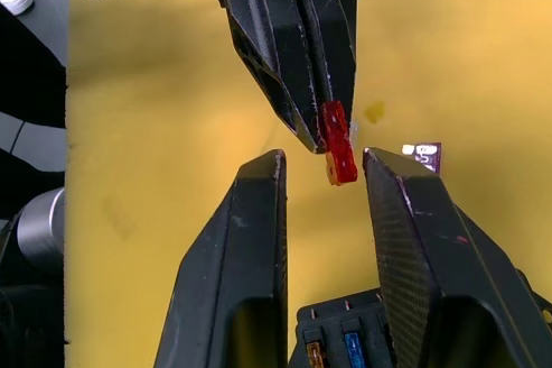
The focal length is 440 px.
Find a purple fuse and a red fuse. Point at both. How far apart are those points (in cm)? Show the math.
Purple fuse: at (427, 153), depth ~ 21.8 cm
Red fuse: at (343, 172), depth ~ 10.3 cm
Gap across the image ~ 5.8 cm
Depth gap = 21.8 - 10.3 = 11.5 cm
Straight-line distance = sqrt(gap across the image**2 + depth gap**2) = sqrt(5.8**2 + 11.5**2) = 12.9 cm
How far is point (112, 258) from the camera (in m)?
0.226
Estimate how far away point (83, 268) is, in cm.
22.7
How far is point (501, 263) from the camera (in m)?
0.065
